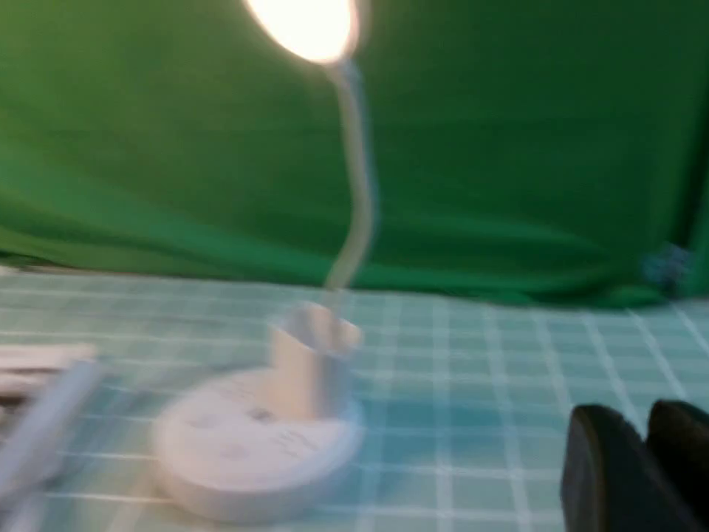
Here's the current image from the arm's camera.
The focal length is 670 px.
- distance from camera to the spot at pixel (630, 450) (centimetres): 9.9
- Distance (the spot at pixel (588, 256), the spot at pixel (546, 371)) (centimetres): 16.5
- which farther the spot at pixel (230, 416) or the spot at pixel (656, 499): spot at pixel (230, 416)
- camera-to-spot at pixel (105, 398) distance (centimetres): 51.2
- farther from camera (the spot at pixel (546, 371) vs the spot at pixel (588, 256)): spot at pixel (588, 256)
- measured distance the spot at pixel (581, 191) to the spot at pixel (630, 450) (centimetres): 58.0
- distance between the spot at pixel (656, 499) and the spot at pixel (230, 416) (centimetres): 38.2
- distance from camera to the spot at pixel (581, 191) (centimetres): 64.2
